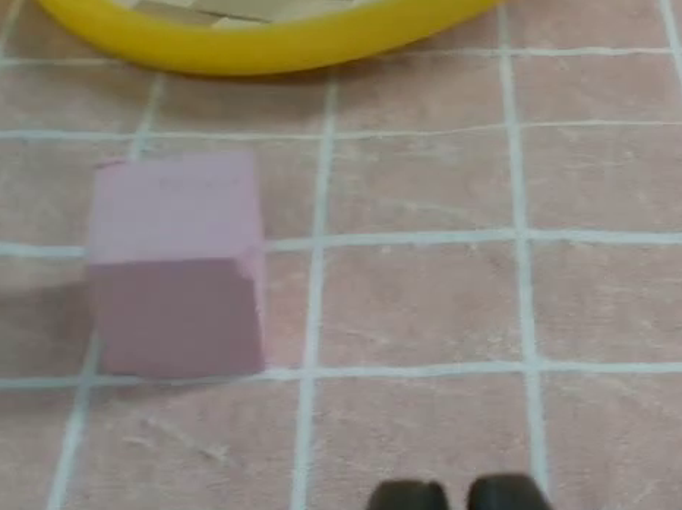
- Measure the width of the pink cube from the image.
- approximately 35 mm
